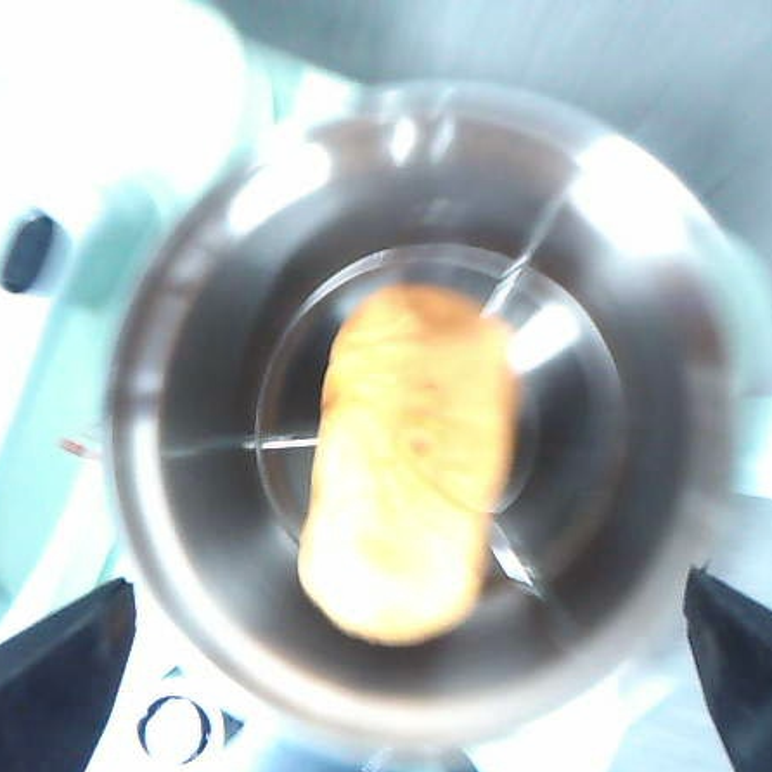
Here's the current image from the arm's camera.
**Question:** Relative to the gripper, is the mint-green steamer near (187, 433) on the left? Write 1 for yes and 0 for no.
**Answer:** 1

**Question:** Tell the distance of the fingers tips to the tan potato near (407, 459).
**Answer:** Something like 7.2 centimetres.

**Question:** Along the approach direction, how far must the gripper still advance to reach the mint-green steamer near (187, 433)?
**Answer:** I'd say 8.6 centimetres.

